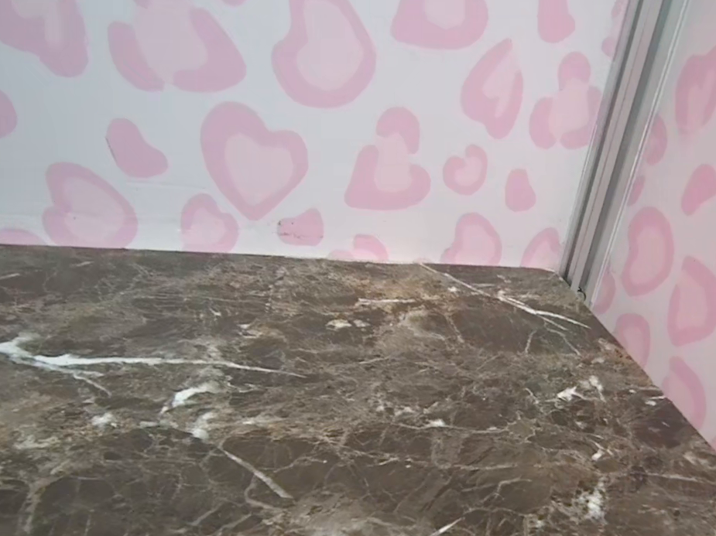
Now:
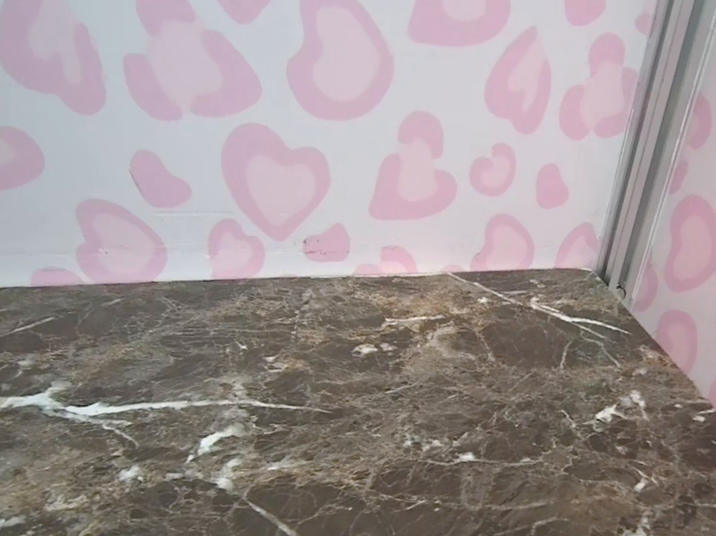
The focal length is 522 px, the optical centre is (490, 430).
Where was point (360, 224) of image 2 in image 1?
[335, 210]
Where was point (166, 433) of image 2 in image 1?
[139, 385]
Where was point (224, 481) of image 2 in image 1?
[199, 431]
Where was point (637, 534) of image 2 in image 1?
[594, 496]
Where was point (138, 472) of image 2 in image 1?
[111, 418]
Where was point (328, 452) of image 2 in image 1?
[303, 411]
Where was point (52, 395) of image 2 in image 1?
[19, 344]
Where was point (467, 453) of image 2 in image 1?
[437, 420]
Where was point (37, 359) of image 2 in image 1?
[3, 310]
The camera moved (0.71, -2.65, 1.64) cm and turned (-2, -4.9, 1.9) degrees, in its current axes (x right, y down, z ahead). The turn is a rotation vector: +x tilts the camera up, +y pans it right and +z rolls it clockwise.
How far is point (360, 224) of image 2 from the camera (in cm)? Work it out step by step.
In image 1: (335, 210)
Lens distortion: small, but non-square pixels can throw off triangulation
Depth: about 42.1 cm
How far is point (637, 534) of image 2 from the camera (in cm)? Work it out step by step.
In image 1: (594, 496)
Lens distortion: small
Without the rotation = (594, 496) rotated by (2, 4.9, -1.9) degrees = (643, 474)
Shift in y = 474 - 534 = -60 px
Pixels from centre = 474 - 430 = 44 px
Depth = (focal length * move down - pixels from centre * move ahead) / shift = (522 * (-2.65) - 44 * 1.64) / (-60) = (-1383.3 - 72.16) / (-60) = -1455.46 / (-60) = 24.3 cm
